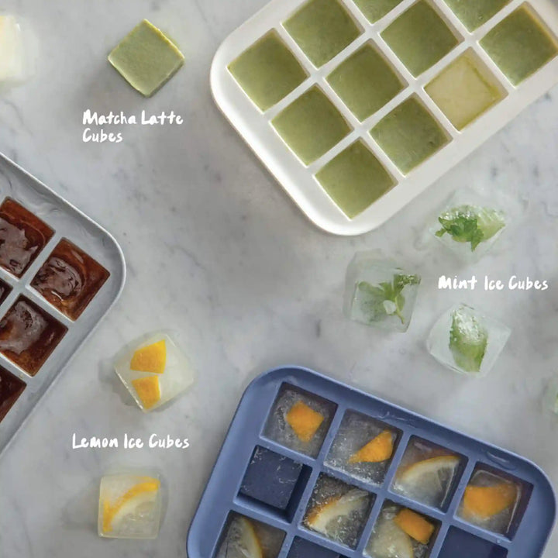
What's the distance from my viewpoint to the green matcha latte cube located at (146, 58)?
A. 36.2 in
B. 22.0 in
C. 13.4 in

B.

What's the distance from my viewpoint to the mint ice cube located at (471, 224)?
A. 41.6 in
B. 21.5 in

B.

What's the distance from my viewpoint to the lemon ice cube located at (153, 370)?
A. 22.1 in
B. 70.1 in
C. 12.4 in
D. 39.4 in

A.

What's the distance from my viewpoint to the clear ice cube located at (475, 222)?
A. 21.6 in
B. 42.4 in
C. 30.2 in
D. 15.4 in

A.

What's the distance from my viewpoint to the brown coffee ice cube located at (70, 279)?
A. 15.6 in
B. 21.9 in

B.

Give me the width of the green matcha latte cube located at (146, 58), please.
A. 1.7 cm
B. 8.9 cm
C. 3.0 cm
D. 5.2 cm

C.

